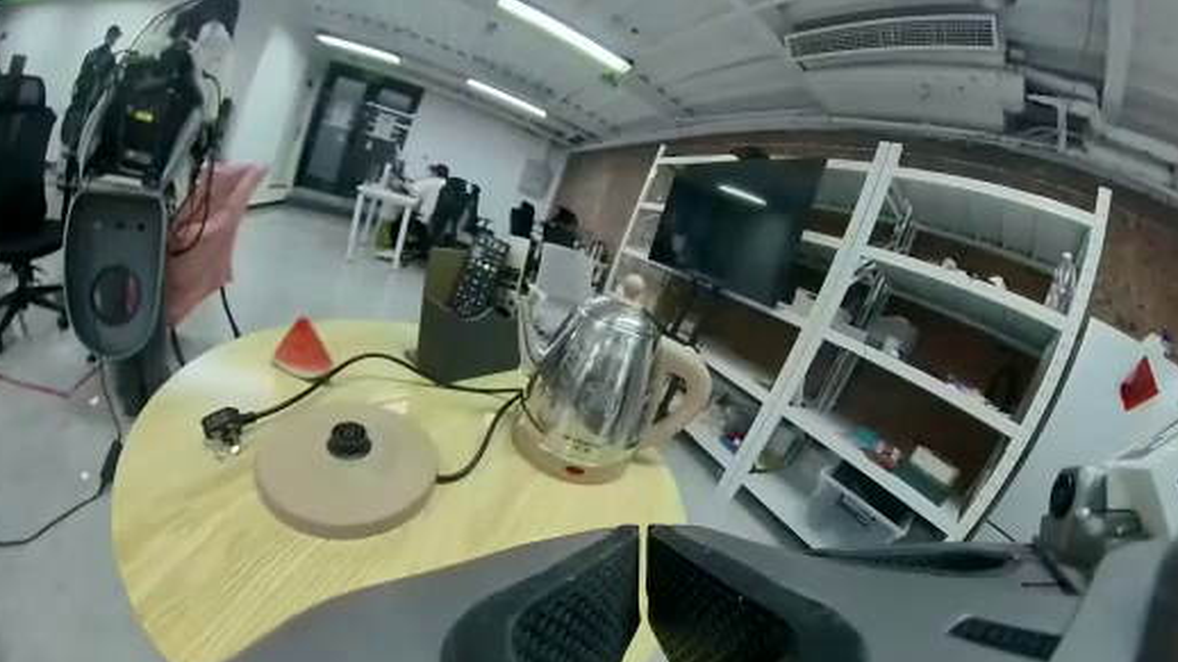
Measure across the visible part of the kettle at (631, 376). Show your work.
Actual size ≈ 21.0 cm
Opposite edges: (522, 398), (702, 362)
Size in pixels = √((702 − 522)² + (398 − 362)²) = 184 px
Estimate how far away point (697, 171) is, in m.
2.058
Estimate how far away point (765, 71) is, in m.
2.343
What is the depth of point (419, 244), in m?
3.545
